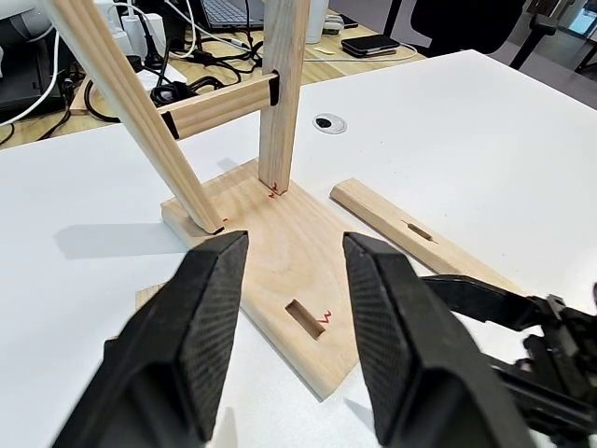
<question>If I'm looking through this camera, how far away is the point at 495,123?</question>
<answer>Approx. 56.2 cm.</answer>
<question>From where this photo was taken, how far away is the point at 33,299?</question>
<answer>Approx. 24.6 cm.</answer>
<question>Tell me the distance from the viewpoint to the point at 67,382.</question>
<answer>Approx. 21.2 cm.</answer>
<question>Judge whether the point at 280,16 lies more than 50 cm away from the camera. Write 1 for yes and 0 for no.</question>
<answer>0</answer>
<question>Measure how far the point at 280,16 and the point at 67,382 are from each other.</question>
<answer>Approx. 32.7 cm.</answer>
